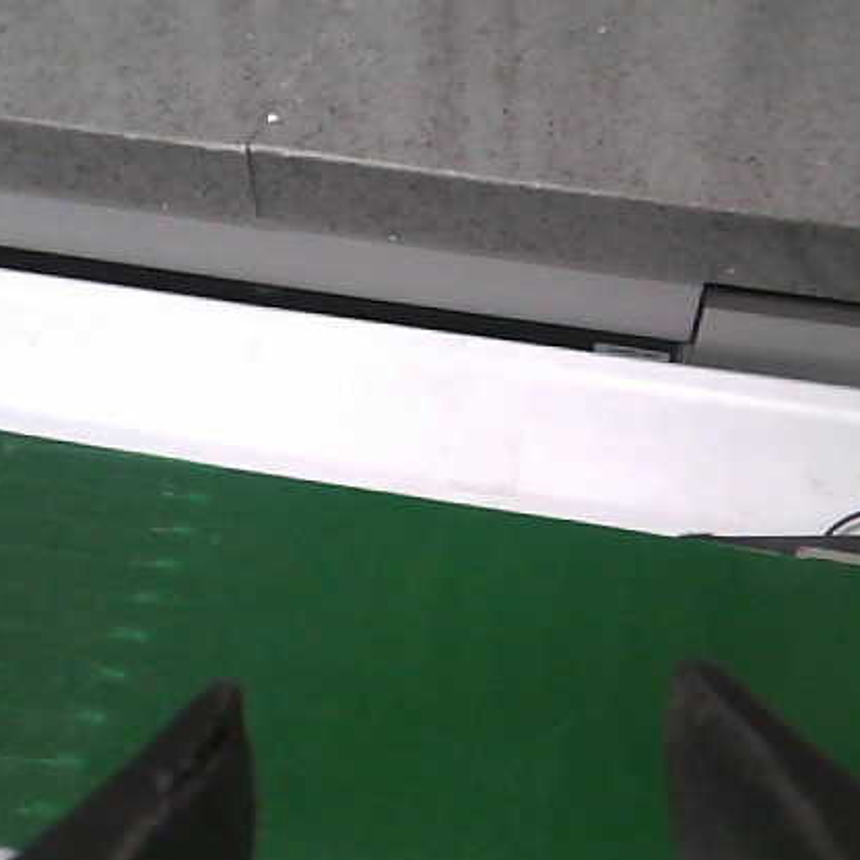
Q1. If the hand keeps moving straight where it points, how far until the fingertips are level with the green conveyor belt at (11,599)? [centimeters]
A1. 19.8

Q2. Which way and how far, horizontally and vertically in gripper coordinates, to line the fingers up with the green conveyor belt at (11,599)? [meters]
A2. left 0.146, down 0.085

